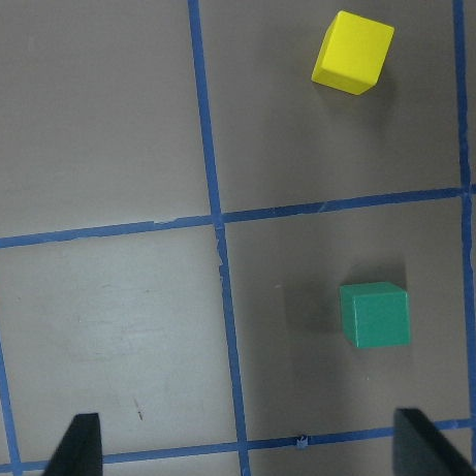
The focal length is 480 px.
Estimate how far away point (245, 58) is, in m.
0.448
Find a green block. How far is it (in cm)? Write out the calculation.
Location: (374, 309)
Edges: (341, 317), (408, 312)
Span in pixels = sqrt((408 - 341)^2 + (317 - 312)^2) = 67 px
Actual span: about 6.1 cm
Distance = focal length * actual span / span in pixels = 480 * 6.1 / 67 = 43.7 cm
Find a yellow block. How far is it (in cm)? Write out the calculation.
Location: (355, 43)
Edges: (322, 43), (382, 63)
Span in pixels = sqrt((382 - 322)^2 + (63 - 43)^2) = 63 px
Actual span: about 5.3 cm
Distance = focal length * actual span / span in pixels = 480 * 5.3 / 63 = 40.4 cm
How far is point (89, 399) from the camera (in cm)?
49.3
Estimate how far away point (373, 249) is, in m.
0.469
